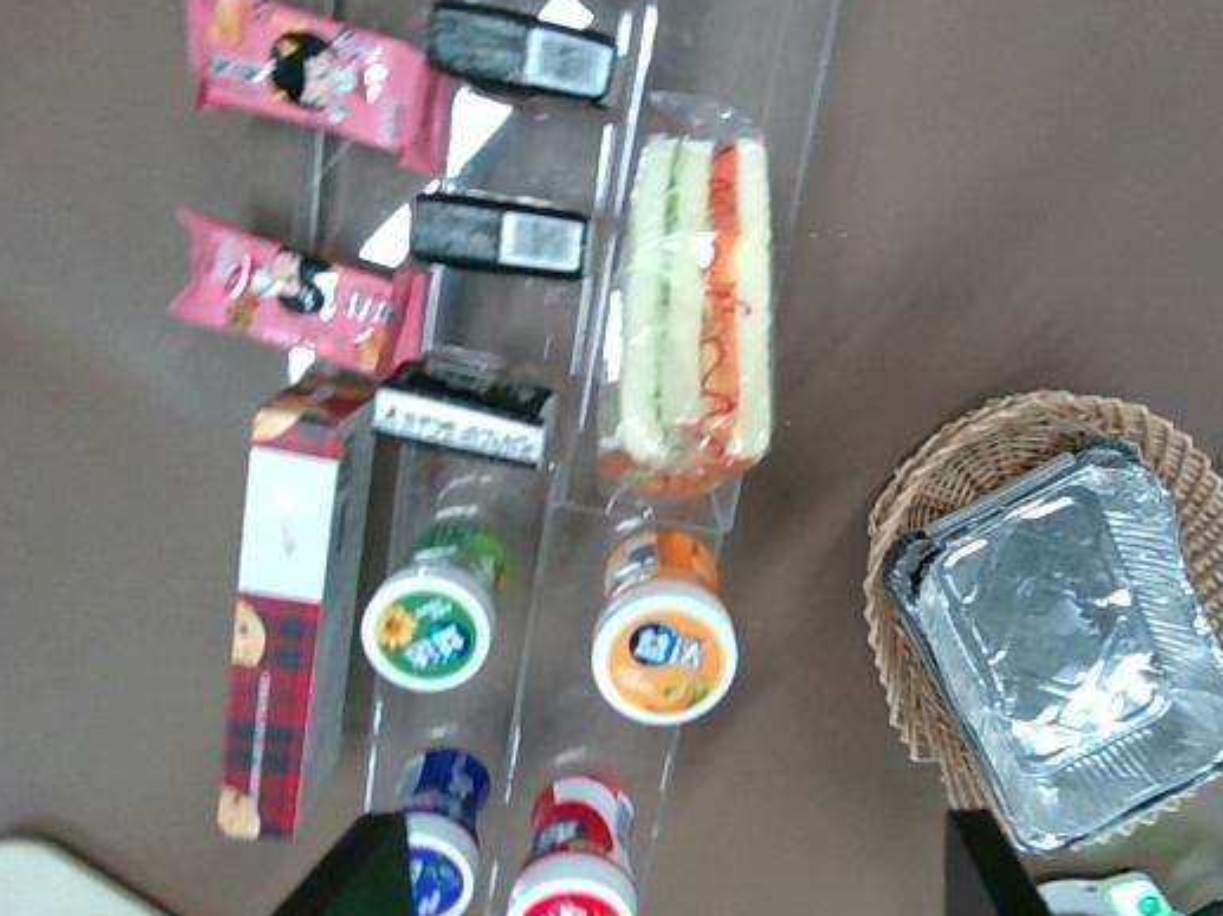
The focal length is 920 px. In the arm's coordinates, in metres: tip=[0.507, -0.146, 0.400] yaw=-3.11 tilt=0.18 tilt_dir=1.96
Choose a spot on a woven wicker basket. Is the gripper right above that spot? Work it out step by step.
Woven wicker basket: at (1004, 450)
Going straight down, the gripper lands at: (684, 394)
Offset right in the picture ≈ 0.194 m
Offset up in the picture ≈ -0.040 m
Picture right, in the arm's axes = (cos(yaw), sin(yaw)) = (cos(-3.11), sin(-3.11)) = (-1.000, -0.032)
Picture up, in the arm's axes = (-sin(yaw), cos(yaw)) = (0.032, -1.000)
Move = offset right × picture right + offset up × picture up = 0.194 × (-1.000, -0.032) + (-0.040) × (0.032, -1.000) = (-0.195, 0.034) m
New position = tip + move = (0.507, -0.146) + (-0.195, 0.034) = (0.312, -0.112) m
Distance to move = √((-0.195)² + 0.034²) = 0.198 m
Lined up (within 0.02 m)? 0.198 ≥ 0.02, so no
